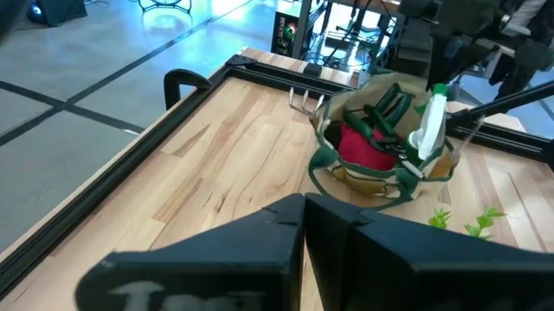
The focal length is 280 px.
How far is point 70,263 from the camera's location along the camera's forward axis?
0.310 meters

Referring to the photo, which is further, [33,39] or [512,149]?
[33,39]

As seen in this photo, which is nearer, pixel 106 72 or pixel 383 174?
pixel 383 174

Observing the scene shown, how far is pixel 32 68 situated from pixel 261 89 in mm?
2443

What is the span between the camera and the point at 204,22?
3346 mm

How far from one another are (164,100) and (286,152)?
71.49 inches

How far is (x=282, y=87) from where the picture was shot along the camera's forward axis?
0.660 meters

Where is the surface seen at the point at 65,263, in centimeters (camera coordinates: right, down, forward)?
(-23.8, 11.8, 30.9)

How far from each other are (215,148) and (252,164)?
0.073m

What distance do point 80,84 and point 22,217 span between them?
47.84 inches

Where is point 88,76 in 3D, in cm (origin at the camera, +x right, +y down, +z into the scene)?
(-148.5, -63.9, 216.8)

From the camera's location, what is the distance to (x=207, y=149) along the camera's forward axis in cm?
48.0

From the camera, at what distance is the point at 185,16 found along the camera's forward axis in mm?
3391

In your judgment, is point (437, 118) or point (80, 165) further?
point (80, 165)

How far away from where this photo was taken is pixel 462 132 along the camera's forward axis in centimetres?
60.2

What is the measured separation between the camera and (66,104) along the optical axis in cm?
186.8

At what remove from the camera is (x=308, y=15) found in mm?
1797

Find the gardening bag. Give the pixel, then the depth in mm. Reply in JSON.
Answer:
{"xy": [380, 164], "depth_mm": 377}
